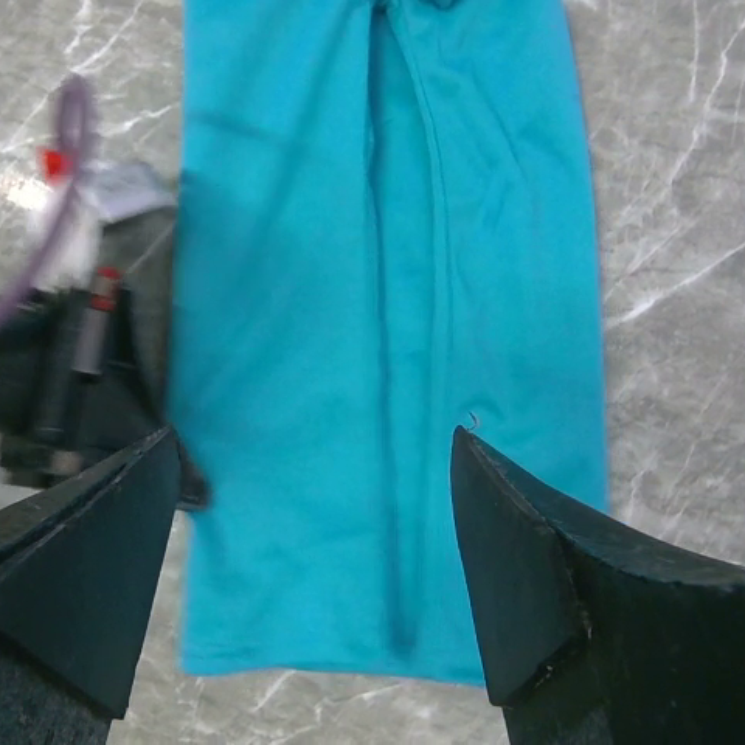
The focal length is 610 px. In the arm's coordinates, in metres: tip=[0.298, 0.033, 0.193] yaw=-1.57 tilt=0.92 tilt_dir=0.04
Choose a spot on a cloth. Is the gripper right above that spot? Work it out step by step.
Cloth: at (388, 280)
Spot straight below the gripper: (347, 418)
Error right in the picture ≈ 0.022 m
Error up in the picture ≈ 0.073 m
Picture right, in the arm's axes = (cos(yaw), sin(yaw)) = (cos(-1.57), sin(-1.57)) = (0.001, -1.000)
Picture up, in the arm's axes = (-sin(yaw), cos(yaw)) = (1.000, 0.001)
Move = error right * picture right + error up * picture up = 0.022 * (0.001, -1.000) + 0.073 * (1.000, 0.001) = (0.073, -0.022) m
New position = tip + move = (0.298, 0.033) + (0.073, -0.022) = (0.371, 0.011) m
Length of the move = sqrt(0.073^2 + (-0.022)^2) = 0.076 m
Lined up (within 0.02 m)? 0.076 >= 0.02, so no
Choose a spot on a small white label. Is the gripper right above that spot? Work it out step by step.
Small white label: at (126, 190)
Spot straight below the gripper: (347, 418)
Error right in the picture ≈ -0.105 m
Error up in the picture ≈ 0.111 m
Picture right, in the arm's axes = (cos(yaw), sin(yaw)) = (cos(-1.57), sin(-1.57)) = (0.001, -1.000)
Picture up, in the arm's axes = (-sin(yaw), cos(yaw)) = (1.000, 0.001)
Move = error right * picture right + error up * picture up = -0.105 * (0.001, -1.000) + 0.111 * (1.000, 0.001) = (0.111, 0.105) m
New position = tip + move = (0.298, 0.033) + (0.111, 0.105) = (0.409, 0.138) m
Length of the move = sqrt(0.111^2 + 0.105^2) = 0.153 m
Lined up (within 0.02 m)? 0.153 >= 0.02, so no
